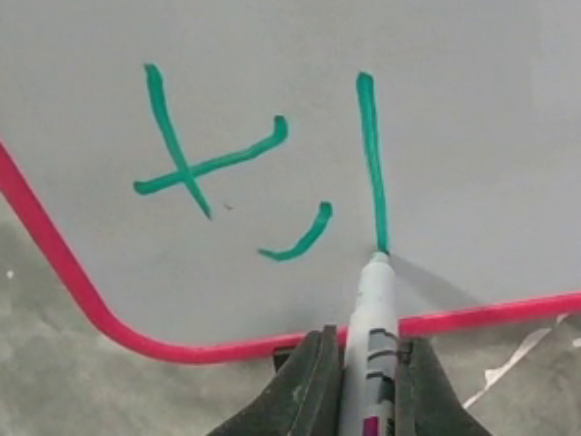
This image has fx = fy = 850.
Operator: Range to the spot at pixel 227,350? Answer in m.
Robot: ~0.224m.
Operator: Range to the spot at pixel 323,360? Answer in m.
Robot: ~0.130m.
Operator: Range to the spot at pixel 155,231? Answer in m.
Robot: ~0.199m.
